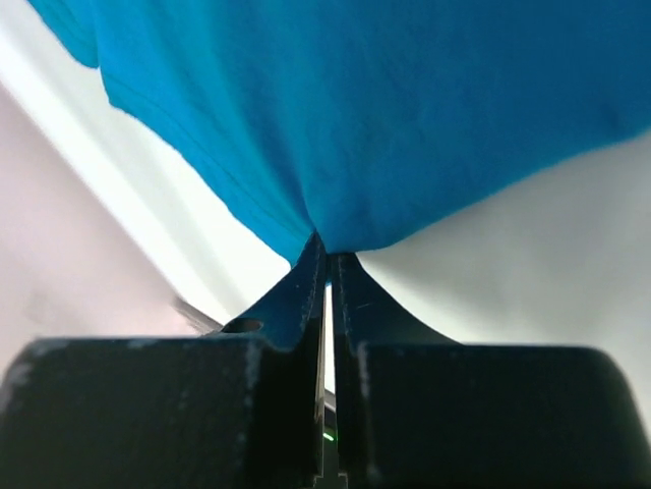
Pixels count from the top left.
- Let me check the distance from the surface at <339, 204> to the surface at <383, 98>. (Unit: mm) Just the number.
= 40
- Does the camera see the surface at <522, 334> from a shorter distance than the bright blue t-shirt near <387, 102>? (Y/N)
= N
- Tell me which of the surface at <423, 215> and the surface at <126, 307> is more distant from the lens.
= surface at <126, 307>
